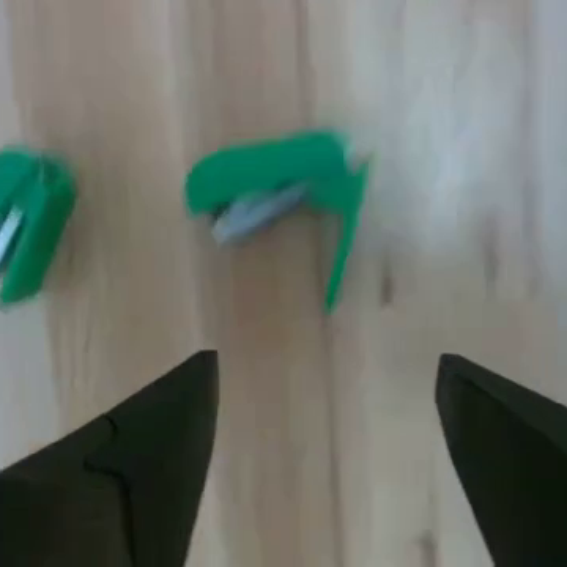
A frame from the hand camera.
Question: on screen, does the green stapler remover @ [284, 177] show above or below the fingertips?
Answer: above

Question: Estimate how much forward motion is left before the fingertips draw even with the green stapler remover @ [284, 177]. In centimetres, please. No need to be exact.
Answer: 2 cm

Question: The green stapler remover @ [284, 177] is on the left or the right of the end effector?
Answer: left

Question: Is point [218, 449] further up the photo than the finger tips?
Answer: no

